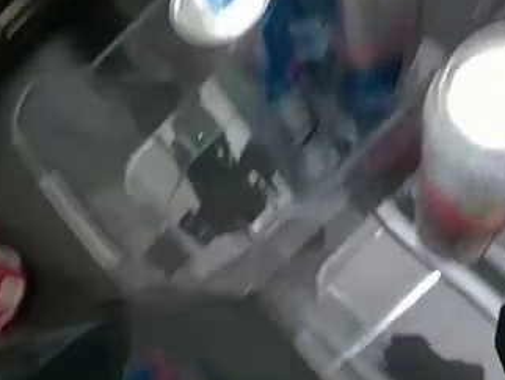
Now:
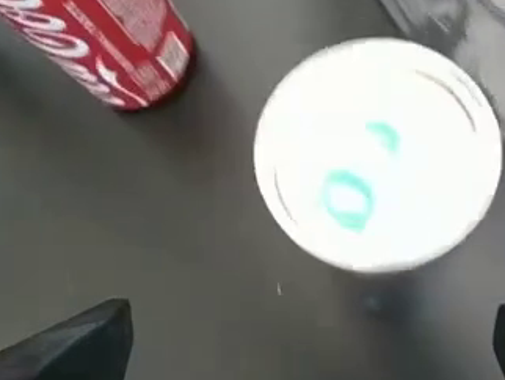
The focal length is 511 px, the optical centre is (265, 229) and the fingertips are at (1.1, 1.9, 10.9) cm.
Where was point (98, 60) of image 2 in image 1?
out of view
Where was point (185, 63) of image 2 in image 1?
[24, 289]
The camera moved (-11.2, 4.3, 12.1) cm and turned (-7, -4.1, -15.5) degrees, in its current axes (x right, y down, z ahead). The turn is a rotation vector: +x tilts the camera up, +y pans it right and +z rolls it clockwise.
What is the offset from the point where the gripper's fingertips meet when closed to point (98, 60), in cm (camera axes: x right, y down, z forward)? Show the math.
Match in image 1: out of view, so can't triangulate
Estimated depth ≈ 23.5 cm
Right of the camera = (x - centre x) × depth / focal length = (98 - 265) × 23.5 / 511 = -7.7 cm
Down from the camera = (y - centre y) × depth / focal length = (60 - 229) × 23.5 / 511 = -7.8 cm
Offset = (right, down, depth) - fingertips = (-7.7, -7.8, 23.5) - (1.1, 1.9, 10.9) = (-8.8, -9.7, 12.6) cm
Between the fingers? no
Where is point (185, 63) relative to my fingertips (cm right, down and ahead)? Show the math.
Match in image 1: (24, 289)
Lens distortion: small
With the camera's turn undone = (24, 289) rotated by (7, 4.1, 15.5) degrees = (68, 167)
Parallax in x = 68 - 185 = -117 px
Pixels from centre = 68 - 265 = -197 px
Depth = (focal length × move right - pixels from centre × move ahead) / parallax = (511 × (-11.2) - (-197) × 12.1) / (-117) = (-5723.2 - (-2383.7)) / (-117) = -3339.5 / (-117) = 28.5 cm
Right of the camera = (x - centre x) × depth / focal length = (185 - 265) × 28.5 / 511 = -4.5 cm
Down from the camera = (y - centre y) × depth / focal length = (63 - 229) × 28.5 / 511 = -9.3 cm
Offset = (right, down, depth) - fingertips = (-4.5, -9.3, 28.5) - (1.1, 1.9, 10.9) = (-5.6, -11.2, 17.6) cm
Between the fingers? no
